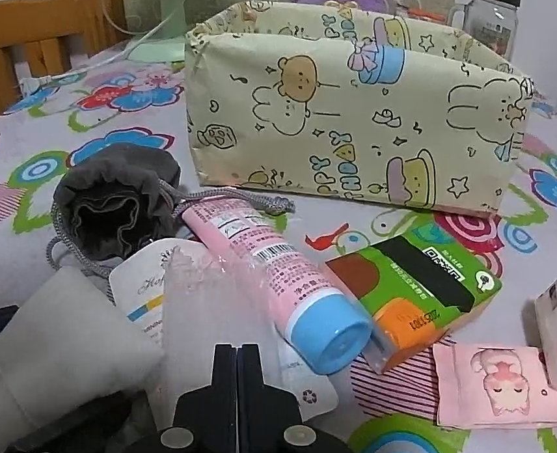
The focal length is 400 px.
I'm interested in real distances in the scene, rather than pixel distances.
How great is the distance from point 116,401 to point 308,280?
85 mm

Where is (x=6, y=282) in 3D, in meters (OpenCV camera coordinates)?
(-0.149, 0.029, 0.183)

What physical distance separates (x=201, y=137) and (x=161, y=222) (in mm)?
58

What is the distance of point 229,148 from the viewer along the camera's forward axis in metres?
0.229

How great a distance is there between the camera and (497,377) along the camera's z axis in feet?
0.473

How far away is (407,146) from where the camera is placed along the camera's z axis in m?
0.213

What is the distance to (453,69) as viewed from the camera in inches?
7.17

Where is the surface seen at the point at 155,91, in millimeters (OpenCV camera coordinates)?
(-128, -147, 400)

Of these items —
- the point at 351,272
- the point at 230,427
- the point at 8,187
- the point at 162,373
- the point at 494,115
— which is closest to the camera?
the point at 230,427

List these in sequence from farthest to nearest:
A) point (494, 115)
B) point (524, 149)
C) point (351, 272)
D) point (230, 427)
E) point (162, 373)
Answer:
1. point (524, 149)
2. point (494, 115)
3. point (351, 272)
4. point (162, 373)
5. point (230, 427)

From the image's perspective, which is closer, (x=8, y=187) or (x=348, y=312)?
(x=348, y=312)

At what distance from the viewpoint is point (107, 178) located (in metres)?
0.183

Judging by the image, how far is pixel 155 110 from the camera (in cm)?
35.8

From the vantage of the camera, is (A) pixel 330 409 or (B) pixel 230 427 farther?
(A) pixel 330 409

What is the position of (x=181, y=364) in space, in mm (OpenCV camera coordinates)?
(-34, 49, 135)

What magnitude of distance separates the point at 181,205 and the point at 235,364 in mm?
127

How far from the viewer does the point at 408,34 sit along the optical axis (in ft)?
0.998

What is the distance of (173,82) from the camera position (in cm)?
42.3

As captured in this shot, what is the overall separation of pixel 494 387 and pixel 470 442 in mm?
25

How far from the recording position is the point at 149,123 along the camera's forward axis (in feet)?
1.104

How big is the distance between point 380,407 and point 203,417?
0.090 m

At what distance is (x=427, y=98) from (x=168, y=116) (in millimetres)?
236
